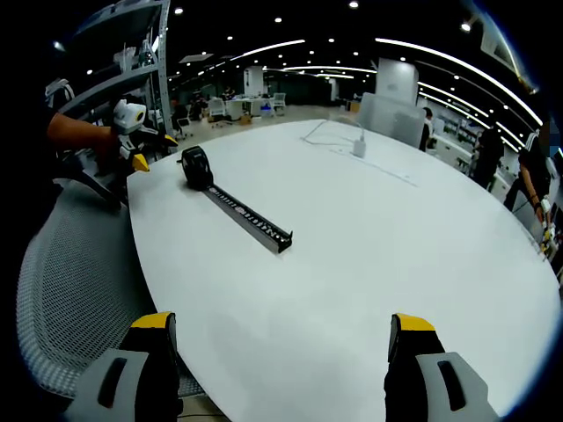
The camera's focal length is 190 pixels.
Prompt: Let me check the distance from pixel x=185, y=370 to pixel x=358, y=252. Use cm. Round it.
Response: 25 cm.

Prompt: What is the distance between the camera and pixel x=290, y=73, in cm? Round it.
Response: 448 cm.

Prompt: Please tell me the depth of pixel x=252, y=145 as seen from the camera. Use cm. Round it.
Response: 58 cm.

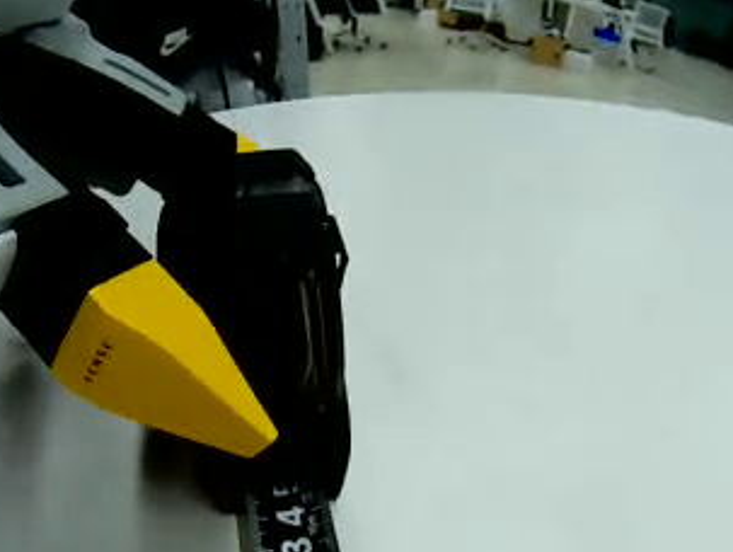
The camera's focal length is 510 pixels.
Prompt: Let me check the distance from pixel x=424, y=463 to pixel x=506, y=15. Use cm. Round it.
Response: 422 cm.

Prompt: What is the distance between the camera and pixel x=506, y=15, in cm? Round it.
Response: 361 cm.

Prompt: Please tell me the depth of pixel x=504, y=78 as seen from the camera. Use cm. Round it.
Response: 309 cm.

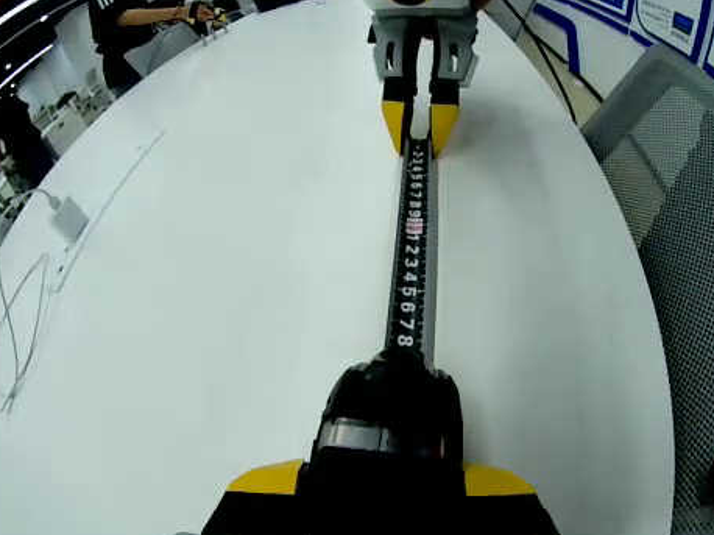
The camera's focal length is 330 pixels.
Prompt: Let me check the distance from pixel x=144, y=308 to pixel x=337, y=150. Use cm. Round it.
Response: 22 cm.

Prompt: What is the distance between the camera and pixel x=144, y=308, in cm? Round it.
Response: 23 cm.

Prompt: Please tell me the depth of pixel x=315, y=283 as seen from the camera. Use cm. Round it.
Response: 21 cm.

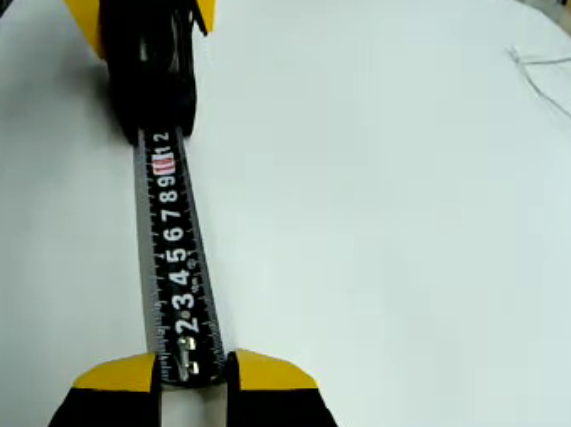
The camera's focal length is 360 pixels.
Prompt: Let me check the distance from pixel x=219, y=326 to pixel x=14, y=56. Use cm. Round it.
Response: 28 cm.

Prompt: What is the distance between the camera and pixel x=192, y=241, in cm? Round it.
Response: 14 cm.

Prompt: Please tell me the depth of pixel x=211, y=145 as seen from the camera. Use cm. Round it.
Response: 18 cm.

